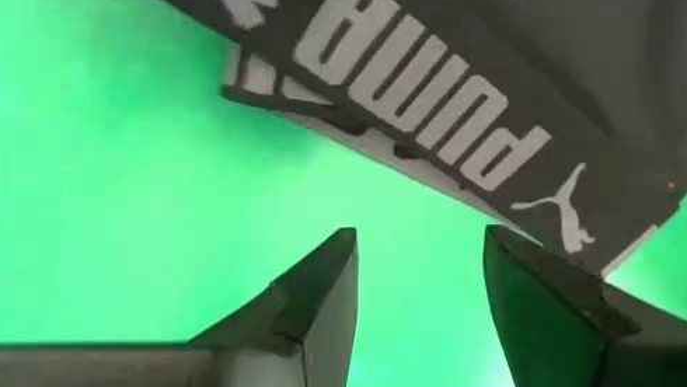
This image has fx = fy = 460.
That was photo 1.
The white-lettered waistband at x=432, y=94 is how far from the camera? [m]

Approx. 0.118 m

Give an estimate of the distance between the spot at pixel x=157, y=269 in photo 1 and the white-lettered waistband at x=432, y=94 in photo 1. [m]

Approx. 0.099 m

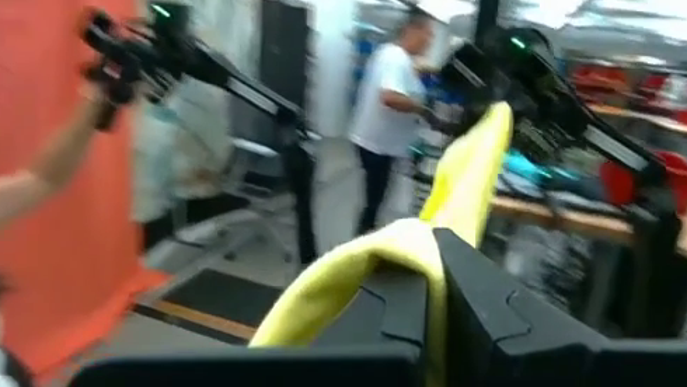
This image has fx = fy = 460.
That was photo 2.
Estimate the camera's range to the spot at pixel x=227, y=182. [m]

Approx. 2.961 m

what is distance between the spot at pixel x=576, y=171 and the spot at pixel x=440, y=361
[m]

Approx. 2.193 m

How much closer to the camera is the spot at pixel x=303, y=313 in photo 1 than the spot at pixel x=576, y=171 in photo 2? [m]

1.939 m

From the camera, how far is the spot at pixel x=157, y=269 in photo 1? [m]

Approx. 0.145 m

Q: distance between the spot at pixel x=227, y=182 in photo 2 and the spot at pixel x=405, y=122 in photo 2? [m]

Approx. 1.196 m

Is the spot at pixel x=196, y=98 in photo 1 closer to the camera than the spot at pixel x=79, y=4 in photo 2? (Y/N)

Y

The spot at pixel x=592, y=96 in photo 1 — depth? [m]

Approx. 0.136 m

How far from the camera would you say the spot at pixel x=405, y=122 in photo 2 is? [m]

Approx. 2.724 m

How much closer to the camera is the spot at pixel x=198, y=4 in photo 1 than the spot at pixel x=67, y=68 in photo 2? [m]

1.700 m

